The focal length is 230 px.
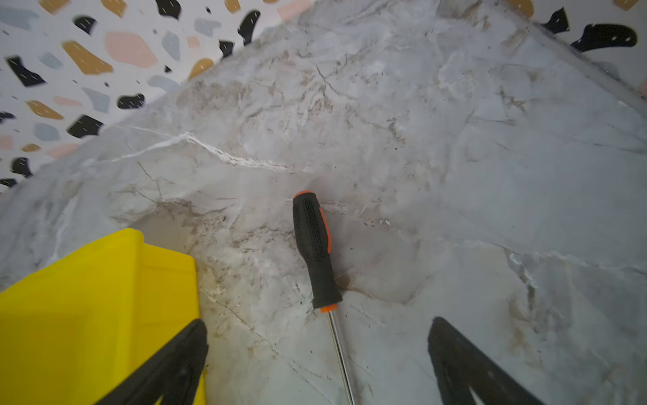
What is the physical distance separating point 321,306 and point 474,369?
122mm

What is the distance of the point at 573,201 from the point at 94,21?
1.891ft

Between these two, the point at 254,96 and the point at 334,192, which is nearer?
the point at 334,192

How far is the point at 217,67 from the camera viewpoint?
0.37 meters

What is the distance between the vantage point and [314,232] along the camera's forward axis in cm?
19.0

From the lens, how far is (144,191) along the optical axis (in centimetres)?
31.2

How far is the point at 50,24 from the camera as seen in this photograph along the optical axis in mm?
304

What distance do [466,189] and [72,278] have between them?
0.36 metres

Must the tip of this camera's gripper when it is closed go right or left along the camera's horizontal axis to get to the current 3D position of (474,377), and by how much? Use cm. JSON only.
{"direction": "right", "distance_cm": 4.8}

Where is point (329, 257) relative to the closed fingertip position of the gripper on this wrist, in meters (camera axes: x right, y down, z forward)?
(0.010, -0.005, 0.099)

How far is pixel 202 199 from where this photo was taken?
0.28m

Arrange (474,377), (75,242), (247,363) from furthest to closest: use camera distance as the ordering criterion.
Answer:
(75,242)
(247,363)
(474,377)

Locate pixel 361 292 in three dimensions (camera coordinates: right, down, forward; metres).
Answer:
(0.036, 0.072, 0.190)

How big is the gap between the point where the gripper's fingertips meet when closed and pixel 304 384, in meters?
0.12

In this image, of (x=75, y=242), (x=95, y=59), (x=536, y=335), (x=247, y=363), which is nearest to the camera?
(x=536, y=335)

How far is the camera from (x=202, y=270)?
241 mm

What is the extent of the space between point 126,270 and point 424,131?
28.2 centimetres

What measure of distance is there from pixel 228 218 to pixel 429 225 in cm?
20.6

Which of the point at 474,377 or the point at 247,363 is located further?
the point at 247,363

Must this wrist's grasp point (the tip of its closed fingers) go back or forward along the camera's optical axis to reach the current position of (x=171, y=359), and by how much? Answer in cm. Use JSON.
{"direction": "back", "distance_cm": 2.2}

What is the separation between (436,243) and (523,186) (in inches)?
3.25

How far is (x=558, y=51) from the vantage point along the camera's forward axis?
21.8 centimetres

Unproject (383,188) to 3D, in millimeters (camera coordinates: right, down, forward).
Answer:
(62, -10, 217)

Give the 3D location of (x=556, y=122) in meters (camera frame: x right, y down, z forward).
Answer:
(0.205, -0.063, 0.195)

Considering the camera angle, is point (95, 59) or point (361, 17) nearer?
point (361, 17)

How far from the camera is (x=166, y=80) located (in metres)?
0.40

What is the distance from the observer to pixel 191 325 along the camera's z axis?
8.7 cm
